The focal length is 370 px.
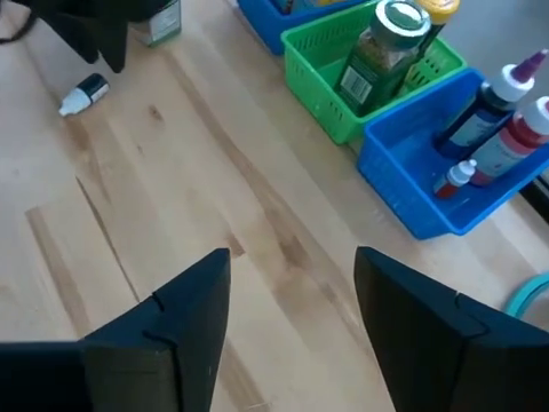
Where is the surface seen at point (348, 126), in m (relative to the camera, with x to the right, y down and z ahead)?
(0.063, -0.068, 0.319)

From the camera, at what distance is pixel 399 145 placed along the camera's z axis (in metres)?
0.372

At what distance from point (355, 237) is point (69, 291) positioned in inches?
8.87

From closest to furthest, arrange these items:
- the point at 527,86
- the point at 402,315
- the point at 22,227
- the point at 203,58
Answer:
the point at 402,315, the point at 22,227, the point at 527,86, the point at 203,58

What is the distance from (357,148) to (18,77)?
31.7 cm

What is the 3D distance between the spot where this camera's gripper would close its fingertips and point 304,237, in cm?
20.3

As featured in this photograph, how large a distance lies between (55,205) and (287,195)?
186mm

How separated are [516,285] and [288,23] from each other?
31.3cm

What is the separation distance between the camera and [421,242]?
0.331 m

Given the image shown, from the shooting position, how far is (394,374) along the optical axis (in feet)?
0.275

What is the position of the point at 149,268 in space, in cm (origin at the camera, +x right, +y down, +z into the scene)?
(-9.4, 4.7, 27.7)

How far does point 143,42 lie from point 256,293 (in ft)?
0.896

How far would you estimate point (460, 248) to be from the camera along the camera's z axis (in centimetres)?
33.6

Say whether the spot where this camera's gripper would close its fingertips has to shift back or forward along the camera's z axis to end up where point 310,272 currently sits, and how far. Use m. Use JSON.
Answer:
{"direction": "forward", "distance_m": 0.189}

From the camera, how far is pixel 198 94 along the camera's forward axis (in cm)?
35.6

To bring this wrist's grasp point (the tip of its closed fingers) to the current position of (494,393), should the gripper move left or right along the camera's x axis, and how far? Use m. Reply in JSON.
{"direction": "right", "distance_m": 0.023}

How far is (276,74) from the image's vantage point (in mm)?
386

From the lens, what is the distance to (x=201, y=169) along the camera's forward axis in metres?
0.321

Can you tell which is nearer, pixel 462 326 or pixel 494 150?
pixel 462 326

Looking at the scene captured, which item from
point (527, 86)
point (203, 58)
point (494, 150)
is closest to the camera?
point (527, 86)

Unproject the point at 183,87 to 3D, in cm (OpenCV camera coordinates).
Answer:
(-8.8, -11.4, 35.6)

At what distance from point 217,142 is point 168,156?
0.150 ft

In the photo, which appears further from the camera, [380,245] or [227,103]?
[227,103]

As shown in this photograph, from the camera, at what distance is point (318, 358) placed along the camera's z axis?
10.69 inches

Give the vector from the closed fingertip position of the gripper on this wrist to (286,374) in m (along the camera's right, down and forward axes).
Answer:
(0.000, 0.101, 0.153)

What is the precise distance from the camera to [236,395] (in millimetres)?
251

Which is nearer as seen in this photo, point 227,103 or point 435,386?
point 435,386
